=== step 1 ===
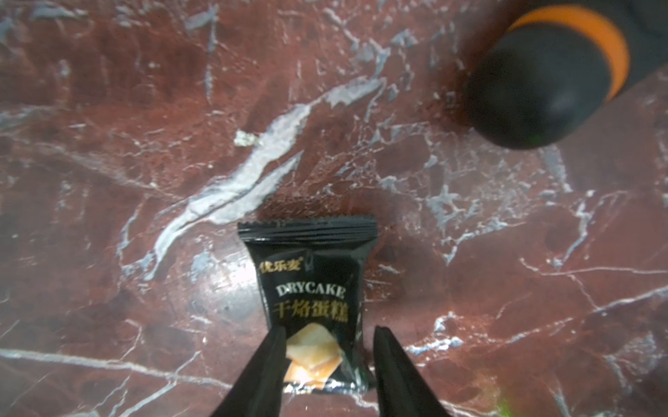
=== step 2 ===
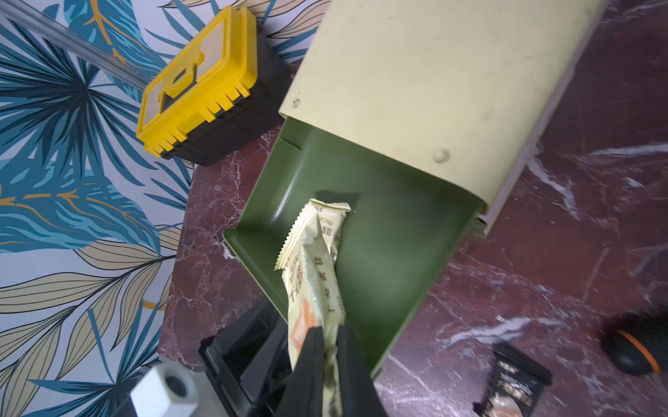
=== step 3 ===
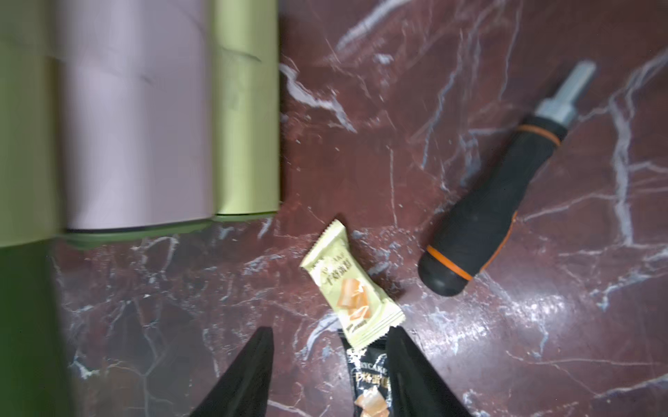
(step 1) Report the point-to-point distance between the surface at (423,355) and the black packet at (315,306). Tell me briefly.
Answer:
Close to 70 mm.
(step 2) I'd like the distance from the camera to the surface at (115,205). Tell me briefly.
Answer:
It's roughly 622 mm from the lens.
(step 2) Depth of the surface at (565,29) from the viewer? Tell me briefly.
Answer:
I'd estimate 125 mm.
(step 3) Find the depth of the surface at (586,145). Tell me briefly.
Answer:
Close to 147 mm.
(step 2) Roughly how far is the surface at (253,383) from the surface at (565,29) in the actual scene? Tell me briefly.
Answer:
I'd say 306 mm.
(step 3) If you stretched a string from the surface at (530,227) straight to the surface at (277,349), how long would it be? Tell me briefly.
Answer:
I get 245 mm.
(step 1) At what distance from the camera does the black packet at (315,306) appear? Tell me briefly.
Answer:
Somewhere near 94 mm.
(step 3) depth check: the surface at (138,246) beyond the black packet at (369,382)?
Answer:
Yes
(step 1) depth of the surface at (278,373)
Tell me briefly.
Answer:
Maybe 85 mm.
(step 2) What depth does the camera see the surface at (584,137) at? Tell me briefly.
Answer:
Maybe 279 mm.
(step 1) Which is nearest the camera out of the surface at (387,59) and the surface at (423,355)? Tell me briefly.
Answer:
I'd say the surface at (387,59).
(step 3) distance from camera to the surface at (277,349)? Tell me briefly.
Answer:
Estimated at 246 mm.
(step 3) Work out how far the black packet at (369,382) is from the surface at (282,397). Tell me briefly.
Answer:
Somewhere around 109 mm.
